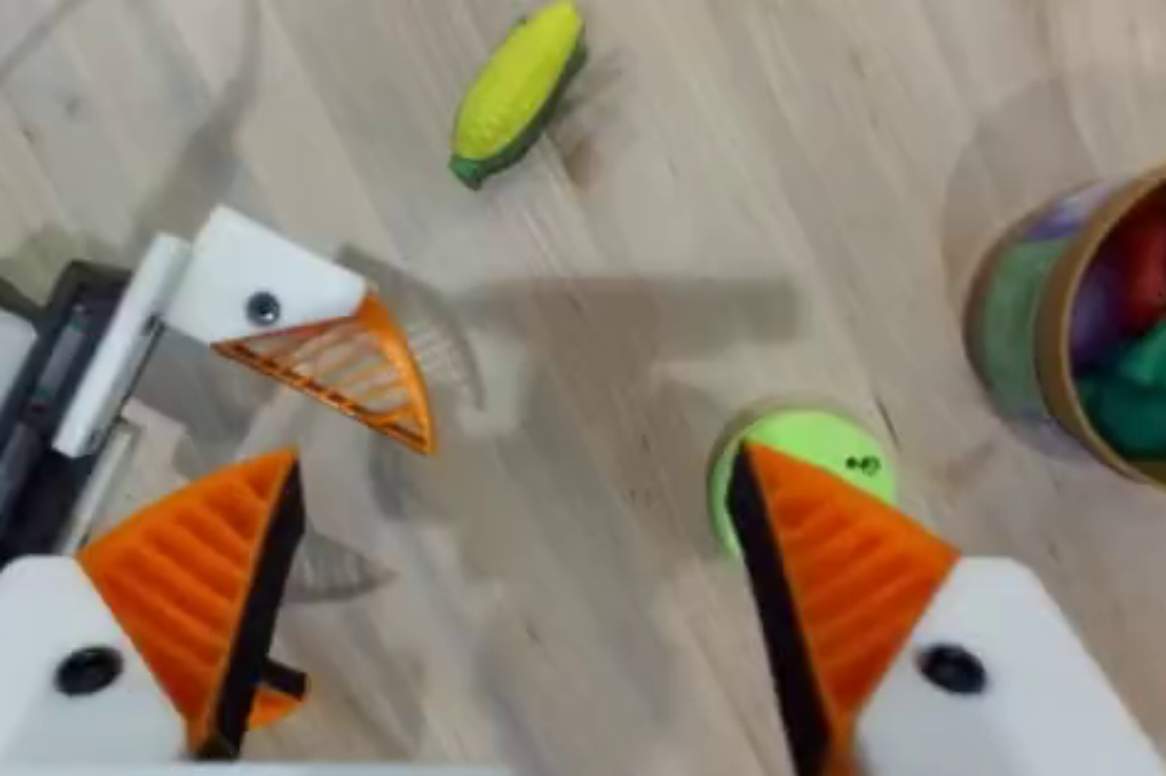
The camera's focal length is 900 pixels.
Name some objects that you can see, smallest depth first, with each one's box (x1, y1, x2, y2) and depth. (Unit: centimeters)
- purple toy vegetable: [1070, 257, 1124, 373]; 38.9 cm
- yellow toy corn: [450, 0, 585, 188]; 41.0 cm
- light green round object: [709, 408, 897, 559]; 43.9 cm

